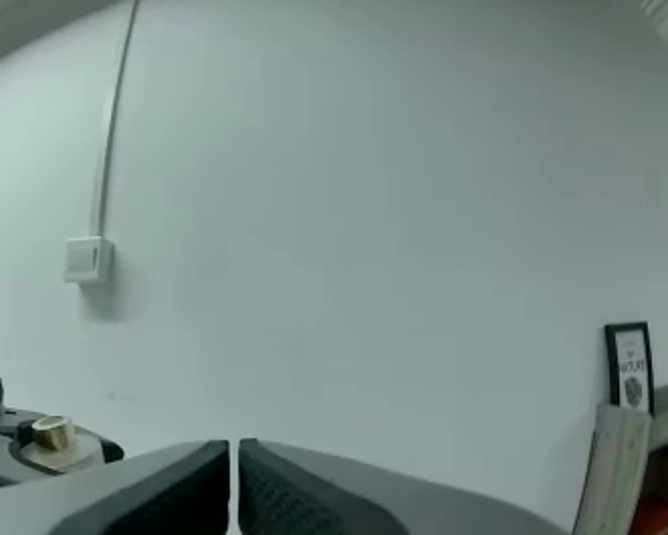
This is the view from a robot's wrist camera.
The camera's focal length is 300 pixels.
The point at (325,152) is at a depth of 22 in.
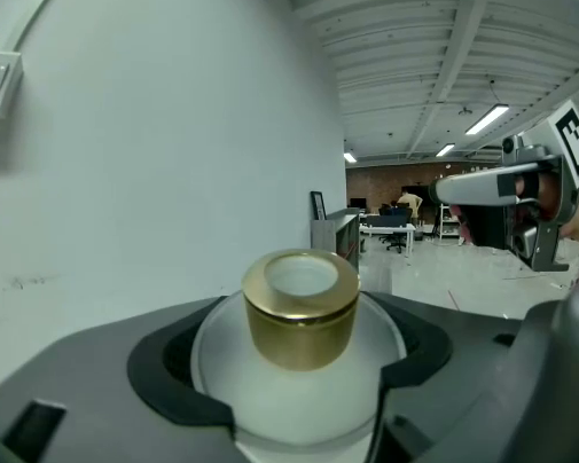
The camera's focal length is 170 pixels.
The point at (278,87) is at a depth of 22 in.
